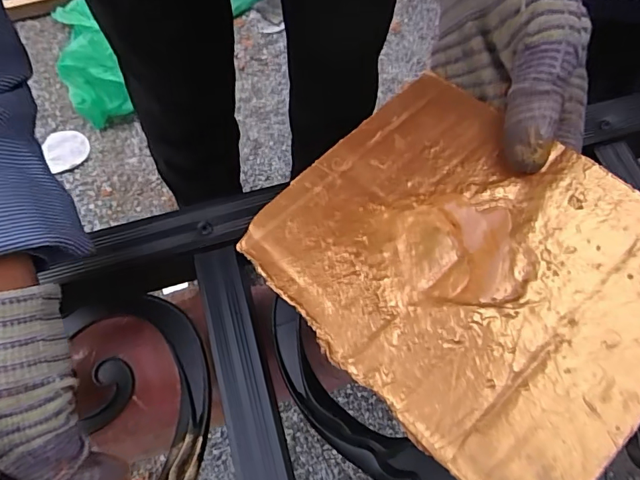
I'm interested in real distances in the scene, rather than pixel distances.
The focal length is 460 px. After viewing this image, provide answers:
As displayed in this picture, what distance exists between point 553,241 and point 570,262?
0.011 metres

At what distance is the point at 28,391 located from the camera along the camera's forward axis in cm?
18.7

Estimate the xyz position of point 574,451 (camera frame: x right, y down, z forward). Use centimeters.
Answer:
(9.2, 7.6, 15.3)

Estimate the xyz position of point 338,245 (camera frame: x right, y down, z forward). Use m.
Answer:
(0.009, 0.003, 0.202)

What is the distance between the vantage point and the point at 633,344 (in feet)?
0.540

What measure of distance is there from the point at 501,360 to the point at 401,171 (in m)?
0.097

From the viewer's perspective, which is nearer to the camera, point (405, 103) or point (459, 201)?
point (459, 201)

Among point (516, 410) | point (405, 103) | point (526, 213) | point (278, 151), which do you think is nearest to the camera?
point (516, 410)

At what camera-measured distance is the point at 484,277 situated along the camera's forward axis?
18.4cm

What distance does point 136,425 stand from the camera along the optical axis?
0.968 feet

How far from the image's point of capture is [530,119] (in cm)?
19.1

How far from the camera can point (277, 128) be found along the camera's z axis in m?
1.091

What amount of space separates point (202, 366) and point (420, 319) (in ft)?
0.474

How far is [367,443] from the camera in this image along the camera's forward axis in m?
0.241

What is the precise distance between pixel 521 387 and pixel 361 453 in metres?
0.111

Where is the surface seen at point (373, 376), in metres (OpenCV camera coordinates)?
(0.021, 0.054, 0.175)

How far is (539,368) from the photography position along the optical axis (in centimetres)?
16.6

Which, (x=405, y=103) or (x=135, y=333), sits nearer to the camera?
(x=405, y=103)

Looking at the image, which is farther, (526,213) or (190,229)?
(190,229)

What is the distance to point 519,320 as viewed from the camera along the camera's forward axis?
0.173 meters

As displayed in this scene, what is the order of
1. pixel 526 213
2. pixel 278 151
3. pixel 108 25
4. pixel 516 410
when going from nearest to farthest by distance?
pixel 516 410 → pixel 526 213 → pixel 108 25 → pixel 278 151

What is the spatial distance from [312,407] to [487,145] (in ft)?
0.552

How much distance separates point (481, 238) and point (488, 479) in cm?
9.5
